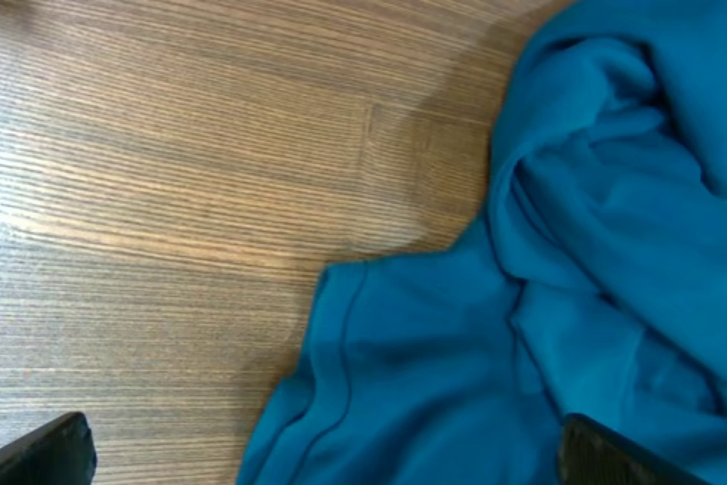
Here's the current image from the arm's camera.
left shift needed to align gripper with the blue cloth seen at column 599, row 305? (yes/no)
no
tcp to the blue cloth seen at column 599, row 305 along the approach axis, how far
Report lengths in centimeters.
17.4 cm from the fingertips.
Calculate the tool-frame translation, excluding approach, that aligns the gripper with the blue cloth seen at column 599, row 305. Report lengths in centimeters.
Move 16.1 cm right and 7.3 cm down.
